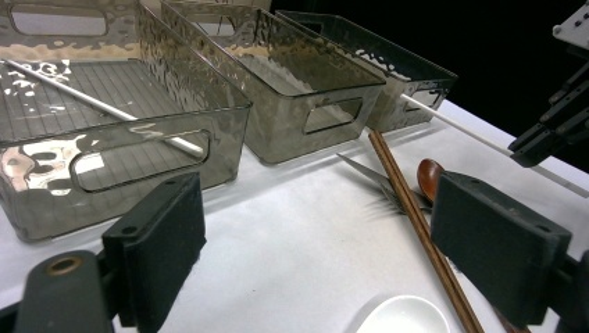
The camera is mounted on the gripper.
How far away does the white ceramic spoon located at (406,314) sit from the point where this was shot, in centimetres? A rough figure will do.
19 cm

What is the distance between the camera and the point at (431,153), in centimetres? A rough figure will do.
40 cm

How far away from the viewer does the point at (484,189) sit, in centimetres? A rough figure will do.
8 cm

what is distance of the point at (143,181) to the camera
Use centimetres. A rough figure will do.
20 cm

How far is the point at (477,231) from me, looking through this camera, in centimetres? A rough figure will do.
8 cm

